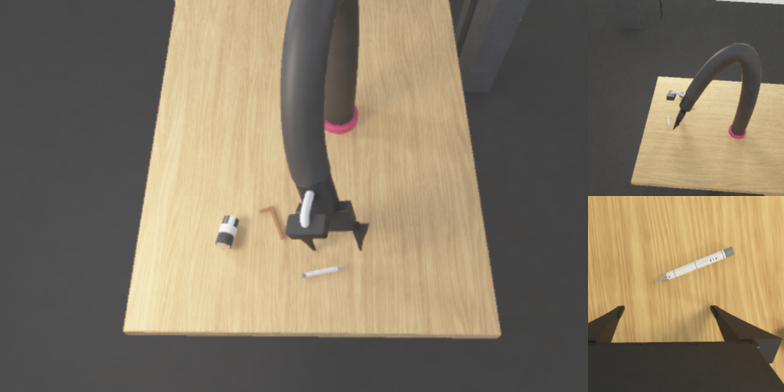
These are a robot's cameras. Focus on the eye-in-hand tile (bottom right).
- Can you tell me how I should move the hand, sideways, vertically and forward or back, to get to the pen (m)?
- right by 0.032 meters, then up by 0.042 meters, then forward by 0.014 meters
